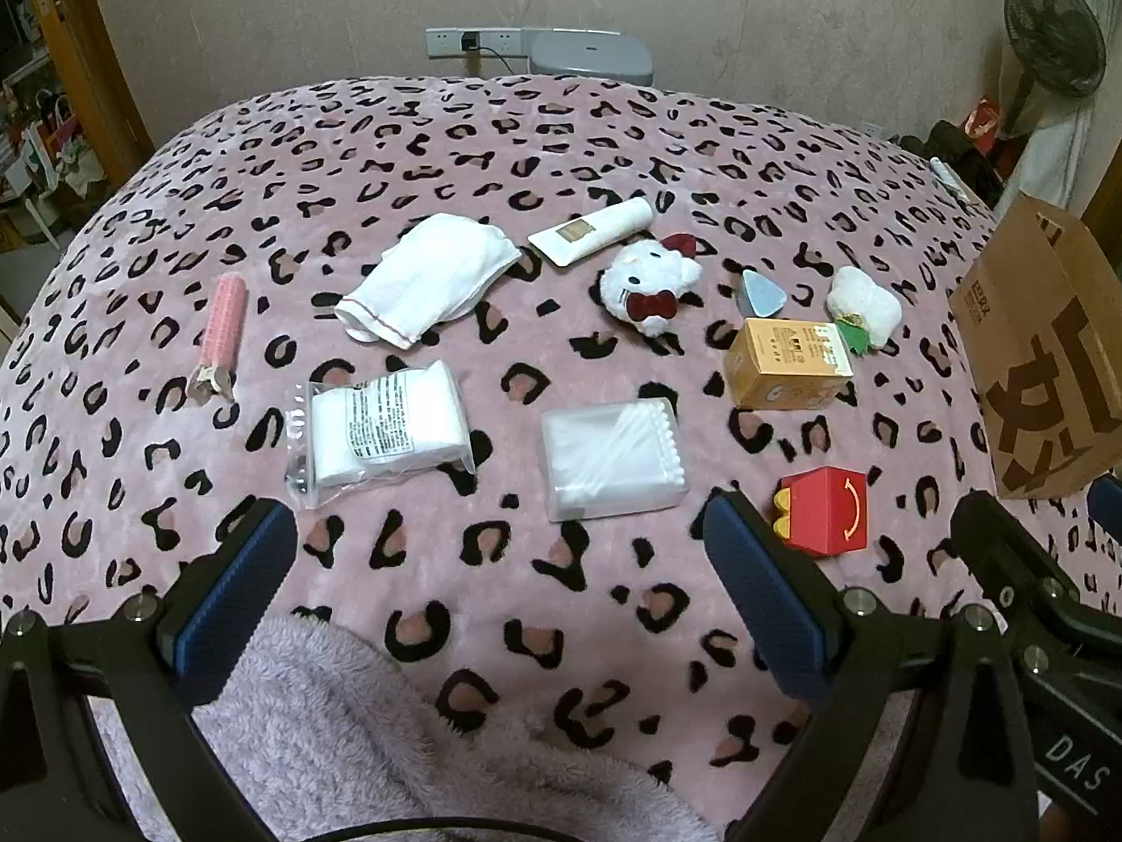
How do the pink leopard-print blanket at (516, 155) and the Hello Kitty plush at (650, 285) compare, which is closer to the camera? Reply in plain English.
Answer:
The Hello Kitty plush is nearer.
How do the white cloth at (428, 279) and the fuzzy pale blanket at (354, 718) compare, which is closer to the camera? Reply in plain English.
Answer:
The fuzzy pale blanket is nearer.
How do the pink roll at (223, 323) and the red Happy Meal box at (825, 510) compare, which is closer to the camera? Reply in plain English.
Answer:
The red Happy Meal box is nearer.
How do the cotton swab box at (613, 456) and the cream tube at (592, 229) compare, which is closer to the camera? Reply in plain English.
Answer:
The cotton swab box is nearer.
